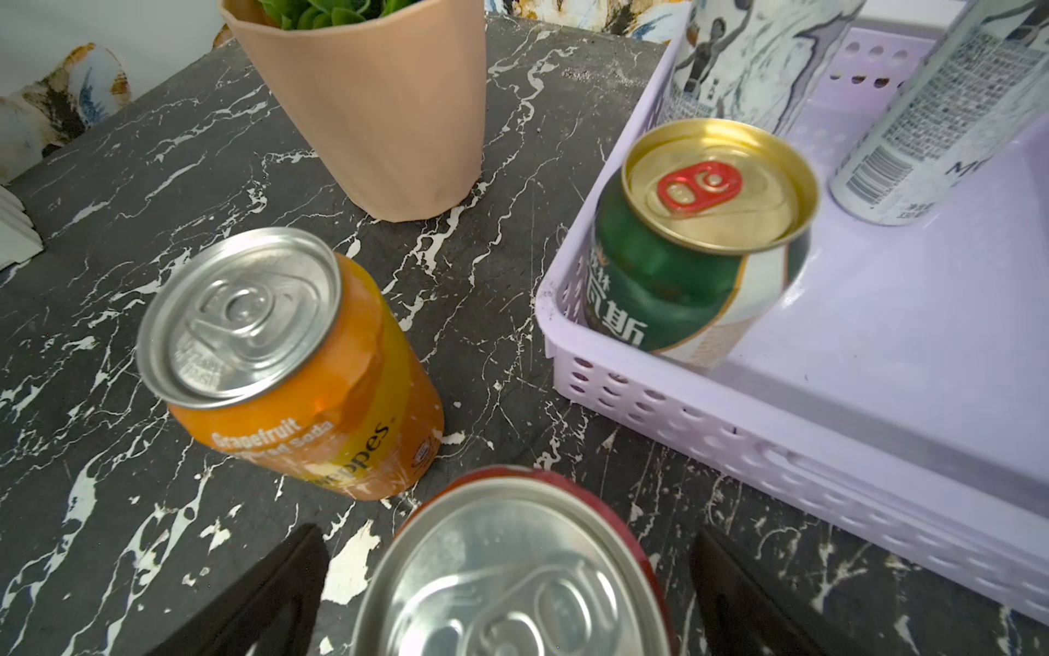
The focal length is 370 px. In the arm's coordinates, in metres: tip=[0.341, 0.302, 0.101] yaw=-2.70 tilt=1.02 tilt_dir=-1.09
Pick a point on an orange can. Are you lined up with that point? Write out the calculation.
Orange can: at (295, 363)
Where the gripper would land if lowered straight down: (521, 558)
Gap right in the image ≈ -0.053 m
Gap up in the image ≈ 0.035 m
Image right, in the arm's axes = (cos(yaw), sin(yaw)) = (cos(-2.70), sin(-2.70)) = (-0.904, -0.427)
Image up, in the arm's axes = (-sin(yaw), cos(yaw)) = (0.427, -0.904)
Move = gap right × image right + gap up × image up = -0.053 × (-0.904, -0.427) + 0.035 × (0.427, -0.904) = (0.063, -0.009) m
Target = tip + move = (0.341, 0.302) + (0.063, -0.009) = (0.404, 0.293) m
Length of the move = √(0.063² + (-0.009)²) = 0.064 m
Lined up (within 0.02 m)? 0.064 ≥ 0.02, so no
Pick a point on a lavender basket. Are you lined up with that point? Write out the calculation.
Lavender basket: at (885, 352)
Where the gripper would land if lowered straight down: (521, 558)
Gap right in the image ≈ 0.203 m
Gap up in the image ≈ 0.093 m
Image right, in the arm's axes = (cos(yaw), sin(yaw)) = (cos(-2.70), sin(-2.70)) = (-0.904, -0.427)
Image up, in the arm's axes = (-sin(yaw), cos(yaw)) = (0.427, -0.904)
Move = gap right × image right + gap up × image up = 0.203 × (-0.904, -0.427) + 0.093 × (0.427, -0.904) = (-0.144, -0.171) m
Target = tip + move = (0.341, 0.302) + (-0.144, -0.171) = (0.197, 0.131) m
Length of the move = √((-0.144)² + (-0.171)²) = 0.224 m
Lined up (within 0.02 m)? 0.224 ≥ 0.02, so no
